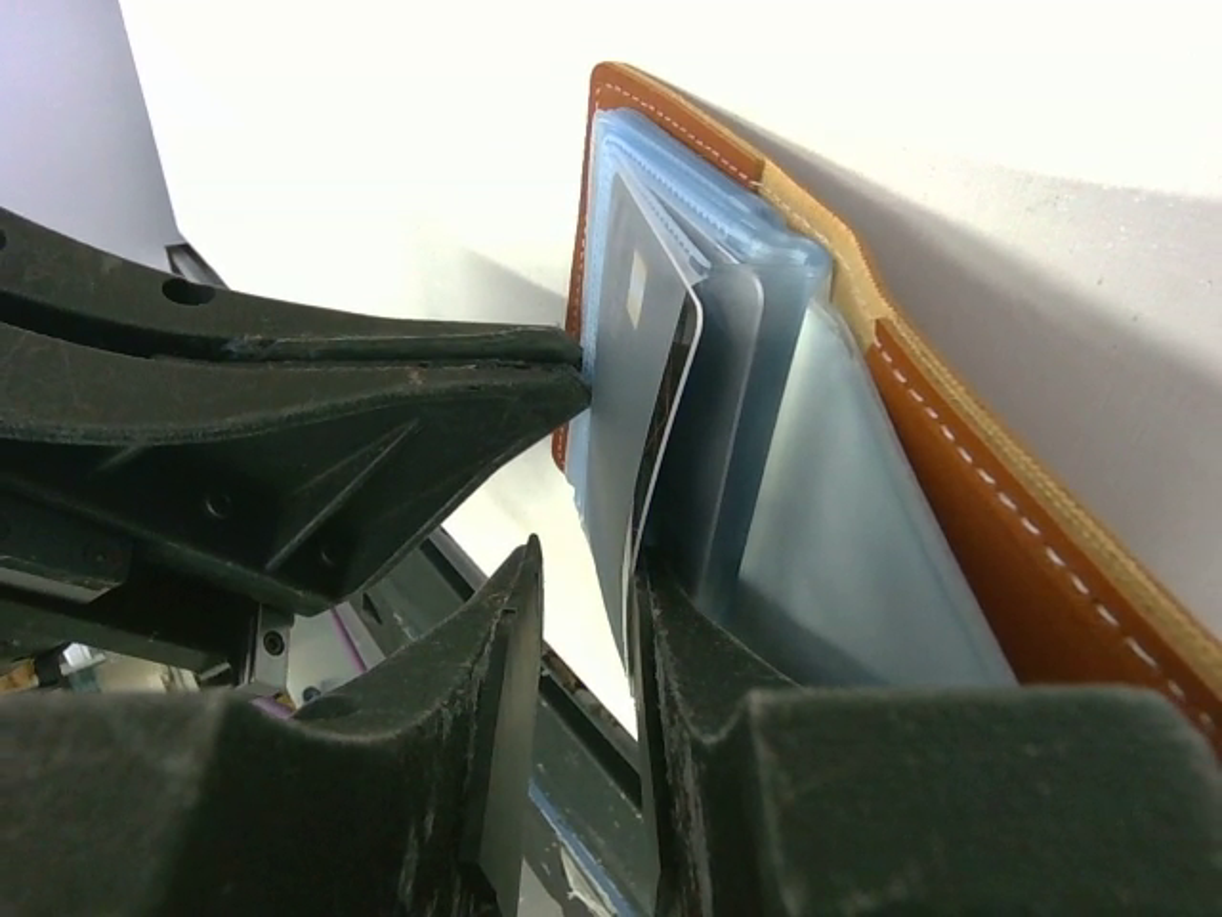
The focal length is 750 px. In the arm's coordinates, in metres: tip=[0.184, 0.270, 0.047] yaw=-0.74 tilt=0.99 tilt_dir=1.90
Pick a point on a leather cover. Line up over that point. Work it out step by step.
Leather cover: pixel (1075, 610)
Spot straight below the gripper: (703, 512)
Offset right in the picture ≈ 0.082 m
Offset up in the picture ≈ 0.033 m, ignoring height (the point only appears below the landing spot because of the viewpoint)
Picture right, in the arm's axes = (cos(yaw), sin(yaw)) = (cos(-0.74), sin(-0.74)) = (0.738, -0.674)
Picture up, in the arm's axes = (-sin(yaw), cos(yaw)) = (0.674, 0.738)
Move = offset right × picture right + offset up × picture up = 0.082 × (0.738, -0.674) + 0.033 × (0.674, 0.738) = (0.083, -0.031) m
New position = tip + move = (0.184, 0.270) + (0.083, -0.031) = (0.267, 0.239) m
Length of the move = √(0.083² + (-0.031)²) = 0.089 m
Lined up to begin with (within 0.02 m)? 0.089 ≥ 0.02, so no
